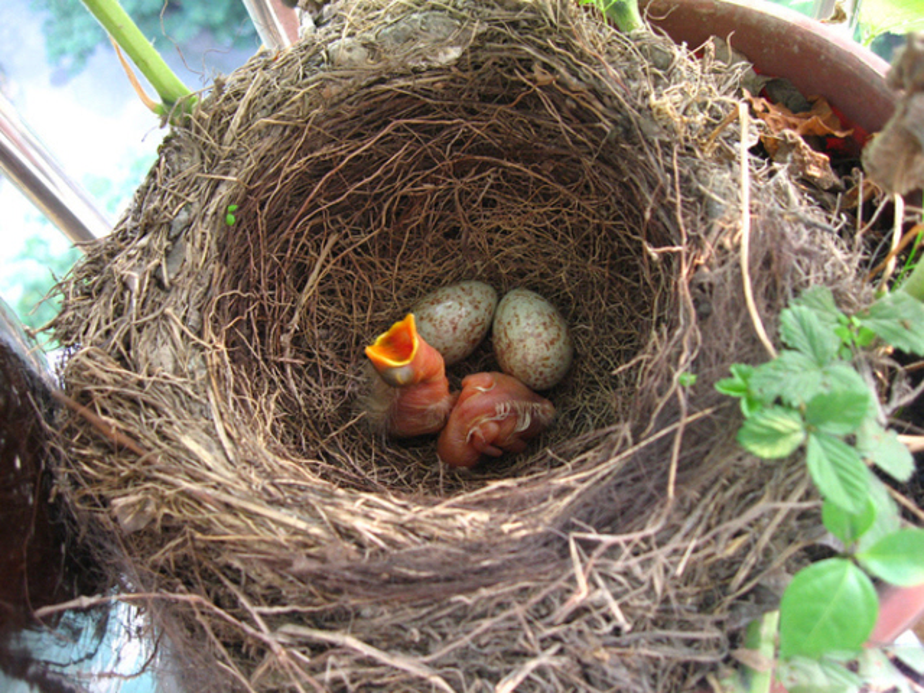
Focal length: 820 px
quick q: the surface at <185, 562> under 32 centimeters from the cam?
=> Yes
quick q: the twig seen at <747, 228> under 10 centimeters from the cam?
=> No
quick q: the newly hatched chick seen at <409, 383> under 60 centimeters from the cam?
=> Yes
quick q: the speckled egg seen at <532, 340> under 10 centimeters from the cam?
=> No
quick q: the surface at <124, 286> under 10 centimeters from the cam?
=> No
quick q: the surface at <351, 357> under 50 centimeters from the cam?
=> Yes
